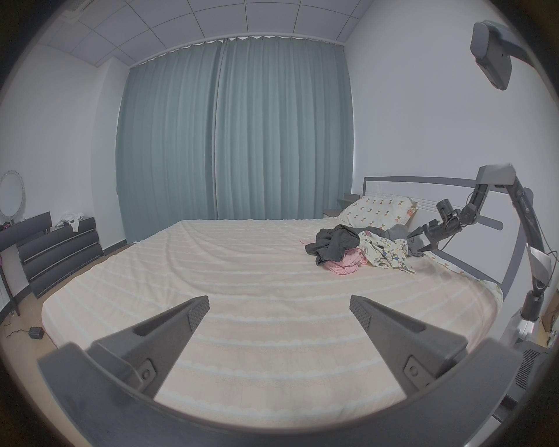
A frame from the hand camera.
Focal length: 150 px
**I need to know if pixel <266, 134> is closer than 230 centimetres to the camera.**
yes

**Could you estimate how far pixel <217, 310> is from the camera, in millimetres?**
377 millimetres

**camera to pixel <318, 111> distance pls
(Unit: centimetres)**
152.3 centimetres

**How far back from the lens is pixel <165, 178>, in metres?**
1.569 metres

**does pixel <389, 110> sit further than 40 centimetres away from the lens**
yes

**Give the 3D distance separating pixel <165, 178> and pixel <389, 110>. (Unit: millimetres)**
2517 millimetres

